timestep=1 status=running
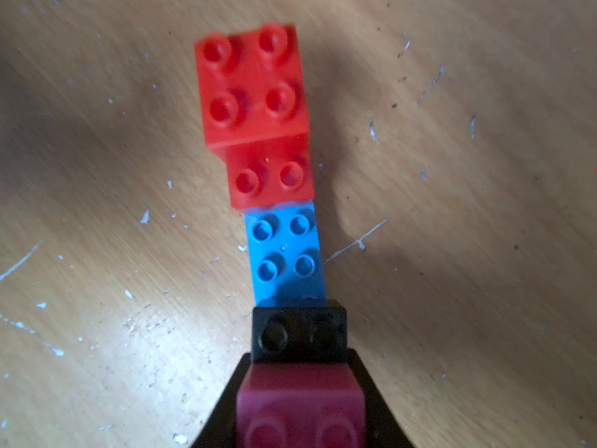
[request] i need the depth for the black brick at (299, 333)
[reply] 8.0 cm
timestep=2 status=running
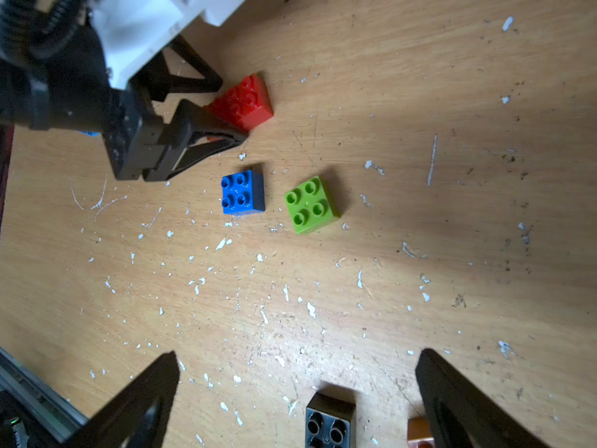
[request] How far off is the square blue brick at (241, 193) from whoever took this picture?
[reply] 20.6 cm
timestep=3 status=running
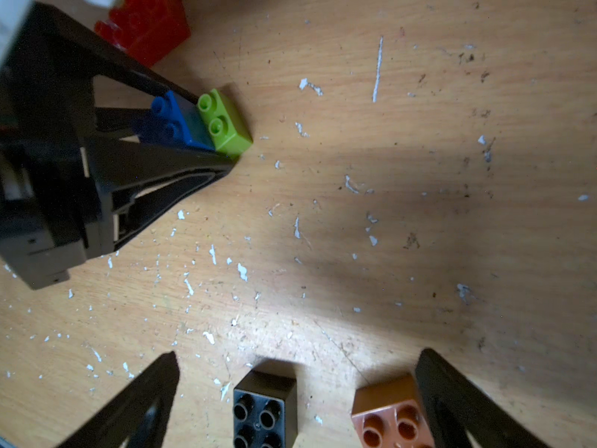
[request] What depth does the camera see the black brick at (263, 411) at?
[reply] 13.0 cm
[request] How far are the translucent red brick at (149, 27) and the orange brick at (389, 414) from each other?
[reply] 25.0 cm
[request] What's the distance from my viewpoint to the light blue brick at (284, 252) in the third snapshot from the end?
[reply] 9.9 cm
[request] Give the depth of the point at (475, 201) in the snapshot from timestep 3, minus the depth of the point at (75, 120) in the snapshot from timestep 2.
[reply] -4.4 cm
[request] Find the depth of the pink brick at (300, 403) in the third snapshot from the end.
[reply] 6.2 cm
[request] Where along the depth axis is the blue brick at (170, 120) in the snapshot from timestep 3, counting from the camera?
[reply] 13.8 cm
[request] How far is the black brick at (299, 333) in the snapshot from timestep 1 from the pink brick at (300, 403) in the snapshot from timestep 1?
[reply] 2.0 cm
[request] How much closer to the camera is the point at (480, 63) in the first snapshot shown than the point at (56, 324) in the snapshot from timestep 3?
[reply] 8.6 cm
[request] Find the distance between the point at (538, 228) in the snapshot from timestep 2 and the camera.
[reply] 14.8 cm
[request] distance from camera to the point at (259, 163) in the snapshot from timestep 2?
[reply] 22.8 cm
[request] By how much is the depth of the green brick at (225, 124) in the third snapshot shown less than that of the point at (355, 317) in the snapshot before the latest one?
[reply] 4.4 cm
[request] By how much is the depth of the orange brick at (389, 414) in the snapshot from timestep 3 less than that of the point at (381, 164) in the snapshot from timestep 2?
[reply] 7.0 cm
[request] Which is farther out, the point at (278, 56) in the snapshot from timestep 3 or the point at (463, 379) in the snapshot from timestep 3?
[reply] The point at (278, 56) in the snapshot from timestep 3
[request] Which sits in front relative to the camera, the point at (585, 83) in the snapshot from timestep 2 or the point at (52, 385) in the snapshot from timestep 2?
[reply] The point at (585, 83) in the snapshot from timestep 2
